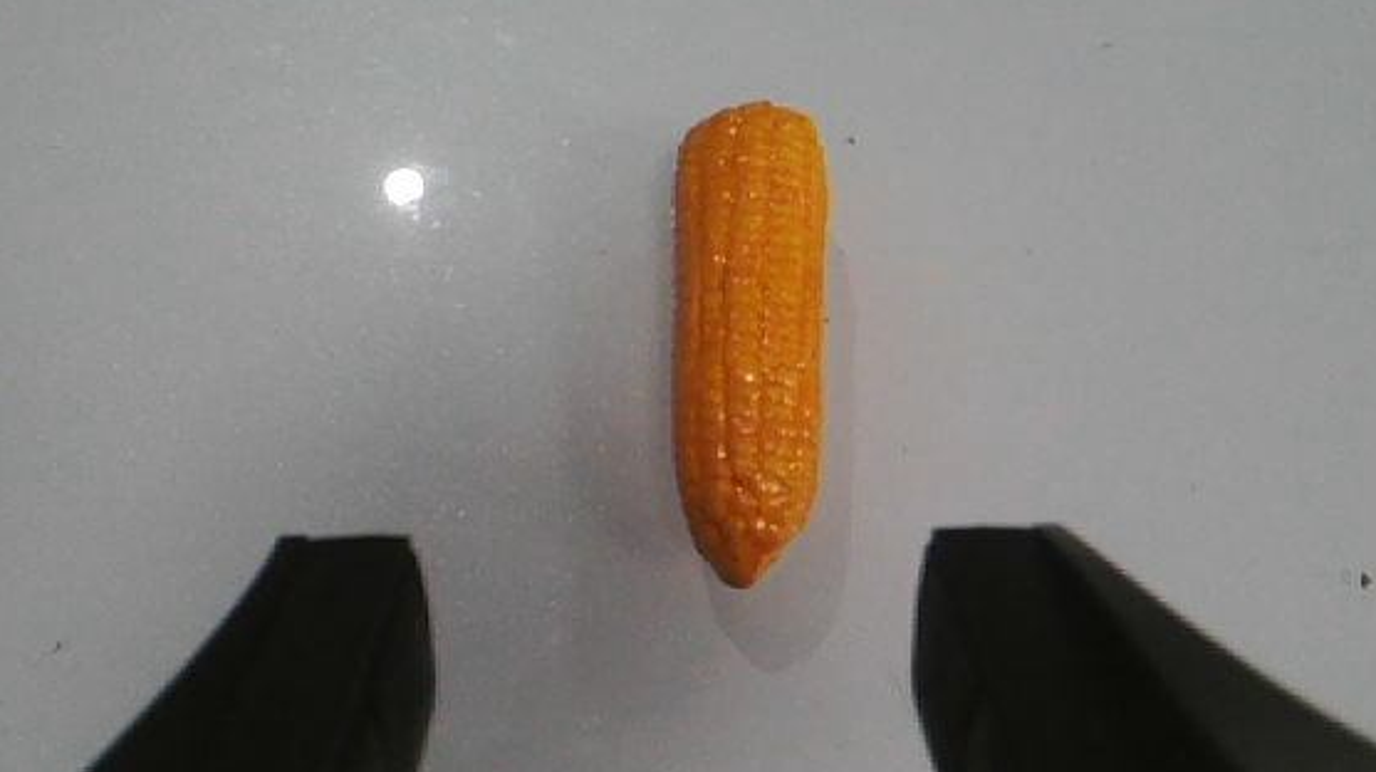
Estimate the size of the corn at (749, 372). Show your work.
True size ≈ 13.0 cm
Edges: (747, 585), (753, 105)
Apparent size = sqrt((753 - 747)^2 + (585 - 105)^2) = 480 px
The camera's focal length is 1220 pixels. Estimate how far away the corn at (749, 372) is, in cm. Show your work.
Distance = focal length * true size / apparent size = 1220 * 13.0 / 480 = 33.0 cm
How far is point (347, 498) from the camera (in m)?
0.335
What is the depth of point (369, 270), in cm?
36.5
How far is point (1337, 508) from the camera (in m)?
0.333
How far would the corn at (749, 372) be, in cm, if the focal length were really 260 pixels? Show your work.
Distance = focal length * true size / apparent size = 260 * 13.0 / 480 = 7.0 cm
